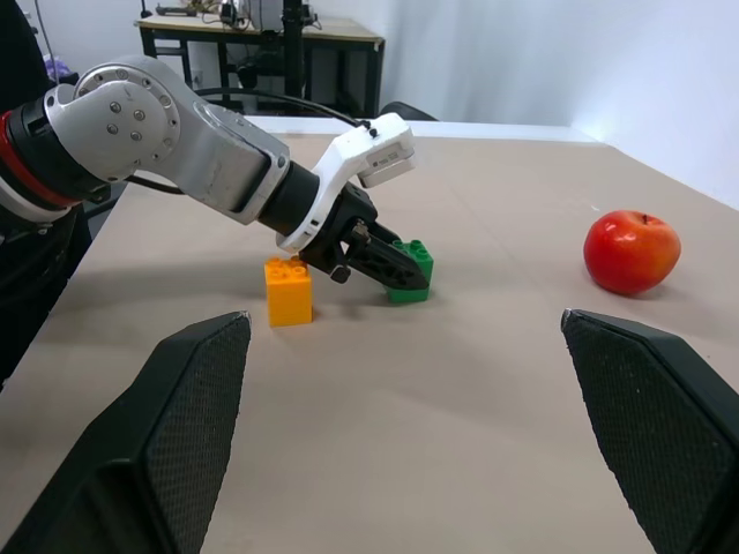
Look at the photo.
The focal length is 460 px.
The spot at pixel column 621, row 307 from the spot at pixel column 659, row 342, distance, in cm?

35.8 cm

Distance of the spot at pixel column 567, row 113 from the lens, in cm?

91.9 cm

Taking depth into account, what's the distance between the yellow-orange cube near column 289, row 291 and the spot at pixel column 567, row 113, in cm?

83.1 cm

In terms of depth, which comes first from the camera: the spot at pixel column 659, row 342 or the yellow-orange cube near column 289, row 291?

The spot at pixel column 659, row 342

